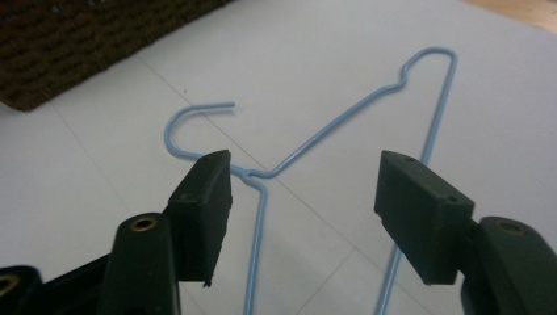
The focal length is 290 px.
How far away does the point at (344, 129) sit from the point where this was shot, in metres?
0.230
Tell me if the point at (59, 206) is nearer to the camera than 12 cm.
no
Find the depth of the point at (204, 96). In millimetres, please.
261
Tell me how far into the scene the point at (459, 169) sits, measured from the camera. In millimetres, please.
203
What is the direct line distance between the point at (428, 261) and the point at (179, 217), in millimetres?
67
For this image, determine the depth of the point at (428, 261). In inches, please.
3.0
